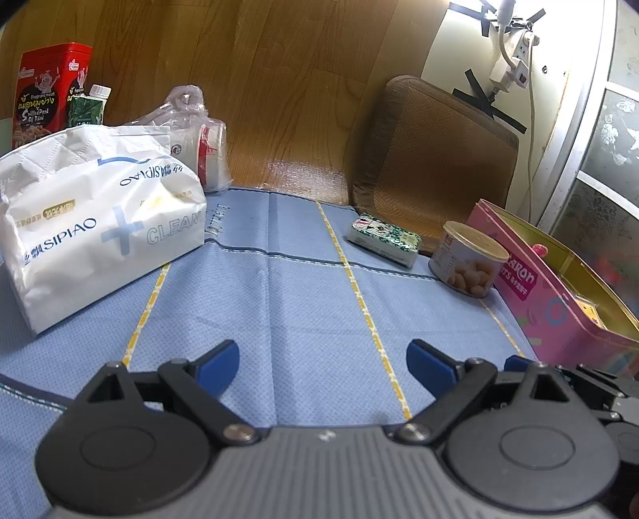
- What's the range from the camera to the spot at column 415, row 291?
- Approximately 28.4 cm.
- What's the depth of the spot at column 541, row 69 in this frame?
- Around 42.8 cm.
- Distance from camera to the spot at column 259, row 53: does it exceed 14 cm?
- yep
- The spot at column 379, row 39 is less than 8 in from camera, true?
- nope
